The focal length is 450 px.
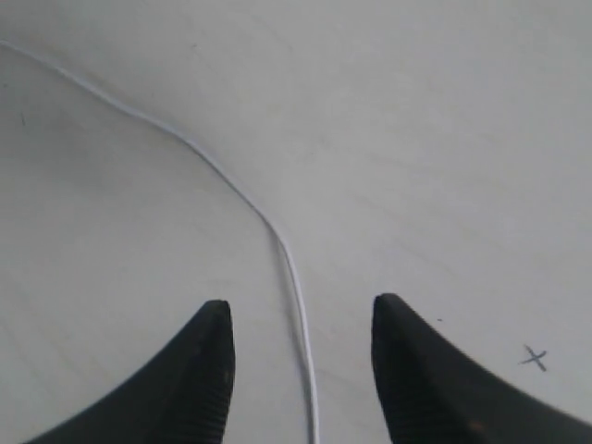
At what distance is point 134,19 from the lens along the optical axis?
188mm

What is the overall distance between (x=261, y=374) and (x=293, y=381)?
1.2 centimetres

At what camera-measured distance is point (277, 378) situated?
163mm

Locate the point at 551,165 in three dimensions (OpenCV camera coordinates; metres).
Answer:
(0.095, -0.014, 0.170)

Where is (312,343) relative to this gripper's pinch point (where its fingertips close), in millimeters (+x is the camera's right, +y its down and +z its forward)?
(5, 17, 44)

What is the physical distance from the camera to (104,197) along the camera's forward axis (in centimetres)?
17.6

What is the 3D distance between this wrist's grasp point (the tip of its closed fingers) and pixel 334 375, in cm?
5.1

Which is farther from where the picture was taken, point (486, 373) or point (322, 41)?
point (322, 41)

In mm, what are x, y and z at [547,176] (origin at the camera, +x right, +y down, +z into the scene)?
(93, -10, 170)

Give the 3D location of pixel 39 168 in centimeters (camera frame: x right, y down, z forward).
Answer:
(-10.0, -1.3, 18.0)

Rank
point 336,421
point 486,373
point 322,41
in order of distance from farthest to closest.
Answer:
point 322,41 > point 336,421 > point 486,373

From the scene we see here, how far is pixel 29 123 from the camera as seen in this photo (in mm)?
183

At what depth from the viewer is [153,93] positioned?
0.598ft

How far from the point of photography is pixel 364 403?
16.0 centimetres

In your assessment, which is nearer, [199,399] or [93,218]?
[199,399]

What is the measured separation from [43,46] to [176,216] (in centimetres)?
9.1

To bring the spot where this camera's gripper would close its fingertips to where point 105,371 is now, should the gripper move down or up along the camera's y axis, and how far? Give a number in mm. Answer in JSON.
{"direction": "down", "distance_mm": 27}

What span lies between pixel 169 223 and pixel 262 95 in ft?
0.201

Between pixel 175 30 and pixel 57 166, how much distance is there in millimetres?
71

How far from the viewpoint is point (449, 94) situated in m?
0.176

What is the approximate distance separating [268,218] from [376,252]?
0.137 ft

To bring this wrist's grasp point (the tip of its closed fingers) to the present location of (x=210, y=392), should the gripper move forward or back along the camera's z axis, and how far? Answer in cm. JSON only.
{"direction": "back", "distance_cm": 2.6}

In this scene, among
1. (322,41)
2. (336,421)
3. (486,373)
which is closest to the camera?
(486,373)

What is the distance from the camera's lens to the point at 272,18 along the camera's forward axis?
18.5 cm

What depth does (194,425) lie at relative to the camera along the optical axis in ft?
0.268

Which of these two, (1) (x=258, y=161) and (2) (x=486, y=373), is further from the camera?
(1) (x=258, y=161)

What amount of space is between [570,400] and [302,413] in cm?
9.2
